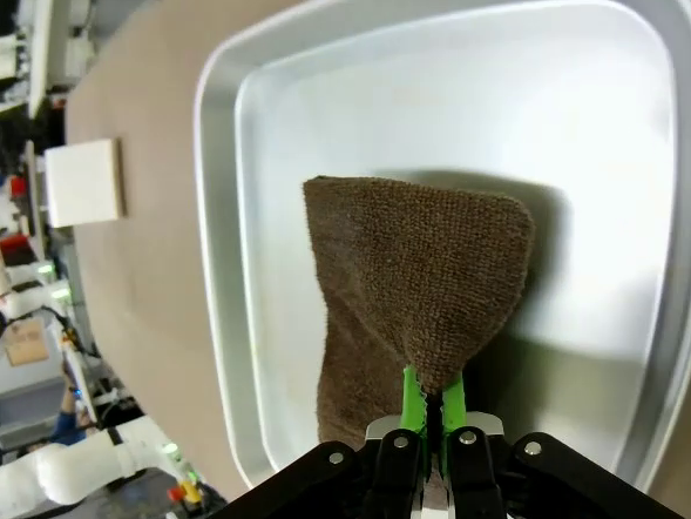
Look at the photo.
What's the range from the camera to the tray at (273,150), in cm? 26.2cm
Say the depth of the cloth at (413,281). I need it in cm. 13.8cm
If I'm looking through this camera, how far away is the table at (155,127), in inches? 15.5in
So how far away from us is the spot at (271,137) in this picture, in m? 0.261m
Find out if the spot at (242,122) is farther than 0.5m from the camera no
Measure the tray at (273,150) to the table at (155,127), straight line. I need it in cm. 21.0cm
